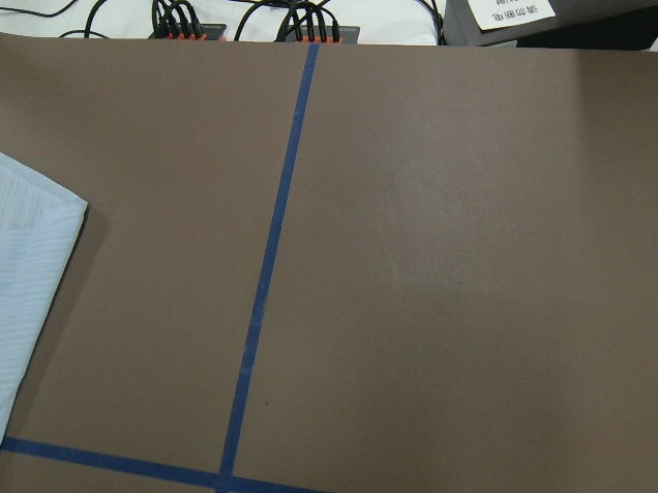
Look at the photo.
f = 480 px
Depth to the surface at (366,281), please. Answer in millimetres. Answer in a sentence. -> From the viewpoint of this photo, the surface at (366,281) is 383 mm away.
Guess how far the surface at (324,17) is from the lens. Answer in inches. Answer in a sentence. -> Along the camera's viewing axis, the surface at (324,17) is 21.7 in out.
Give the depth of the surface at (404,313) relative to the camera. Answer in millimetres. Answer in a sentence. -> In this image, the depth of the surface at (404,313) is roughly 371 mm.
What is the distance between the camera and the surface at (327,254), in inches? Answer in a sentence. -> The camera sees the surface at (327,254) at a depth of 15.6 in.
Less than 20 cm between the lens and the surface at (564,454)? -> no
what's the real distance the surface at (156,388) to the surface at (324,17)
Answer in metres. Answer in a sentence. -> Measured in 3D, the distance from the surface at (156,388) to the surface at (324,17) is 0.435 m.
